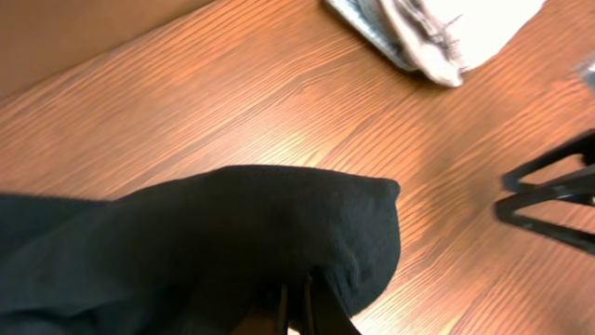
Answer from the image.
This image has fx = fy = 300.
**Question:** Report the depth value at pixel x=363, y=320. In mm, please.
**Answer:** 375 mm.

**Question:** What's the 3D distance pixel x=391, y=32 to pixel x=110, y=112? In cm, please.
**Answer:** 37.4 cm.

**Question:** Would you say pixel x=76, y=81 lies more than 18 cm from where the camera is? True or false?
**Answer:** True.

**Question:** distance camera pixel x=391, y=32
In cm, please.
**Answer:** 39.8 cm.

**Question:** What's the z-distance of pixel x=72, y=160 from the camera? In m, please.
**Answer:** 0.353 m.

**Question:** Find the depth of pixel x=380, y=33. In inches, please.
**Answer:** 16.2 in.

